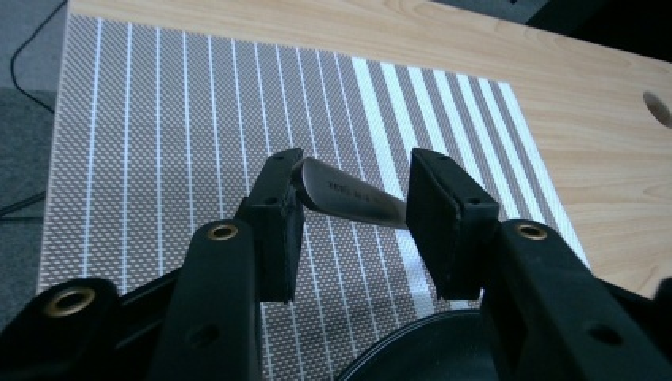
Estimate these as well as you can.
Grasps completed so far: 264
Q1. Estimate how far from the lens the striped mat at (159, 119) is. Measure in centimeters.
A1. 16.2 cm

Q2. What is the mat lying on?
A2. A light wooden tabletop

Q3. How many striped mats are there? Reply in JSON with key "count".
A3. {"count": 1}

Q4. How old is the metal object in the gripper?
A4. I can't tell its age from the photo.

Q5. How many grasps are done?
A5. 264 grasps have been completed so far.

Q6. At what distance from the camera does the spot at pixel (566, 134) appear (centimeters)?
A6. 29.4 cm

